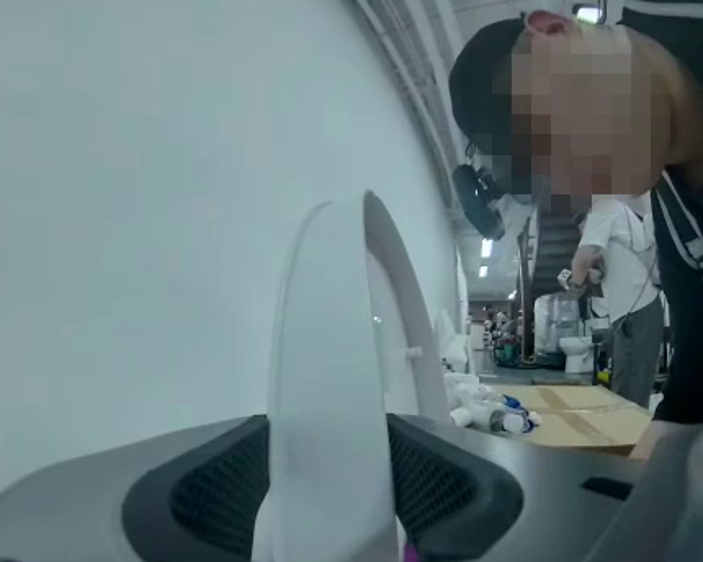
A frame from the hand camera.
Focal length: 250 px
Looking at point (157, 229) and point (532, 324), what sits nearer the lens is point (157, 229).
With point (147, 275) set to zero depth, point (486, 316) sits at 523.2 cm.
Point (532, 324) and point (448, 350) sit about 353.7 cm from each other.
